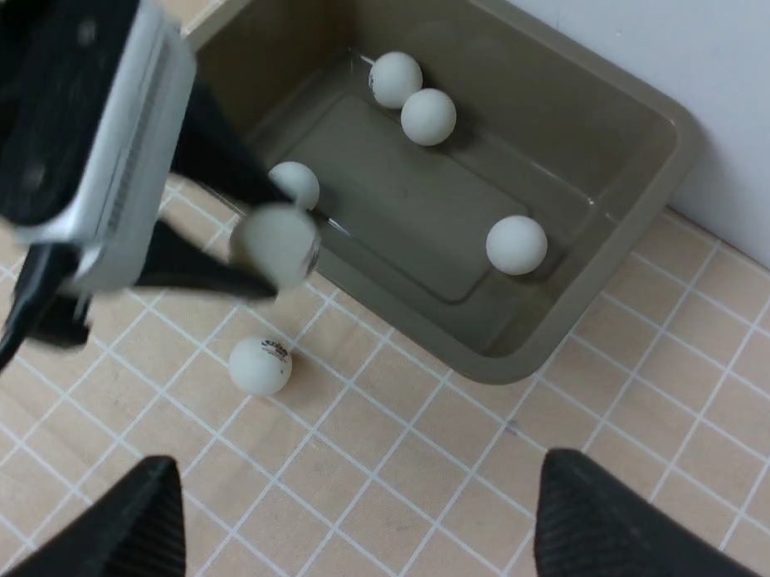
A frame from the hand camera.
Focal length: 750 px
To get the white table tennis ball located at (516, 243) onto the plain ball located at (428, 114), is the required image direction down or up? Up.
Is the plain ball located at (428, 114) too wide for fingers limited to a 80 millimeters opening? No.
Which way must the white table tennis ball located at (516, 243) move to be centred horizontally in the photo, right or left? Left.
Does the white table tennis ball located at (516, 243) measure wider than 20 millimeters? Yes.
